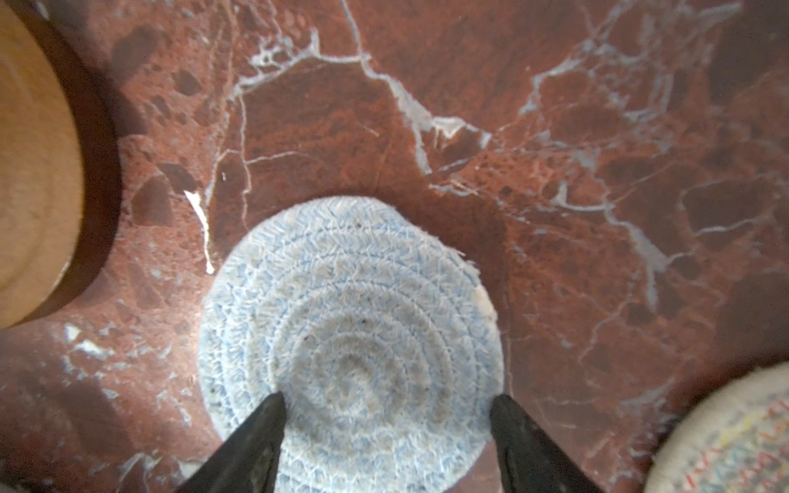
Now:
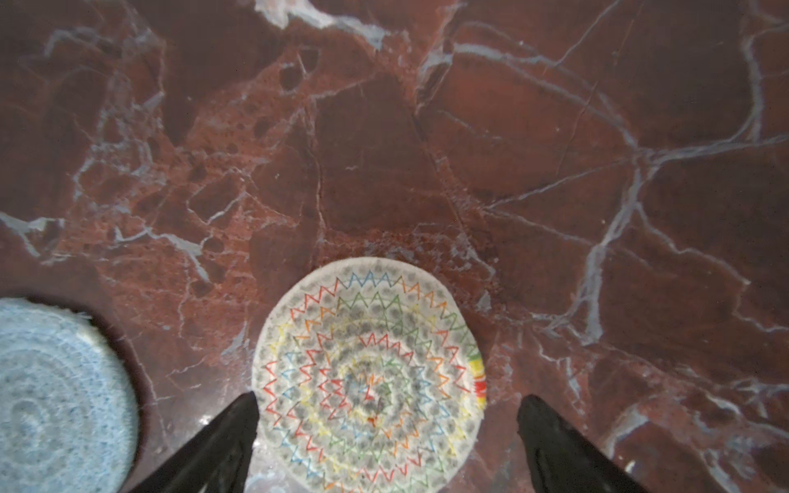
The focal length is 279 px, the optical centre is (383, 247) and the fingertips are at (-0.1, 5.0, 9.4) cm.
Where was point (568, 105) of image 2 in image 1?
out of view
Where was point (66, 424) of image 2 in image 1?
[411, 401]
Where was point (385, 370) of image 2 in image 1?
out of view
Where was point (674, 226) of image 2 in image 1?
out of view
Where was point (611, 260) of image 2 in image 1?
out of view
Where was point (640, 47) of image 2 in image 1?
out of view
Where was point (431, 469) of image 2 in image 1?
out of view
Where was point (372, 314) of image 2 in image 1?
out of view
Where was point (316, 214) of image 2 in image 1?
out of view
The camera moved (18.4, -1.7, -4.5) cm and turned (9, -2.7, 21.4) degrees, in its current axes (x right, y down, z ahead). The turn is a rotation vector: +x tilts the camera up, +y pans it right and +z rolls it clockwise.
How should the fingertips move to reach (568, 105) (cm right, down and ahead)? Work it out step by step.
Same point in image 1: out of view, so can't triangulate
Depth ≈ 12.4 cm
Right of the camera ≈ 8.3 cm
Down from the camera ≈ -6.0 cm
Offset = (right, down, depth) - fingertips = (8.3, -6.0, 12.4) - (-0.1, 5.0, 9.4) = (8.4, -11.0, 3.0) cm
Between the fingers? no
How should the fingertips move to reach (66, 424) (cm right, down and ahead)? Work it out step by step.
Same point in image 1: (411, 401)
Lens distortion: small
Corrected for the turn = (411, 401) rotated by (-9, 2.7, -21.4) degrees = (497, 438)
Parallax in x = 497 - 66 = 431 px
Pixels from centre = 497 - 383 = 114 px
Depth = (focal length · move right - pixels from centre · move ahead) / parallax = (279 · 18.4 - 114 · (-4.5)) / 431 = (5133.6 - (-513)) / 431 = 5646.6 / 431 = 13.1 cm
Right of the camera ≈ -15.0 cm
Down from the camera ≈ 7.8 cm
Offset = (right, down, depth) - fingertips = (-15.0, 7.8, 13.1) - (-0.1, 5.0, 9.4) = (-14.9, 2.8, 3.7) cm
Between the fingers? no
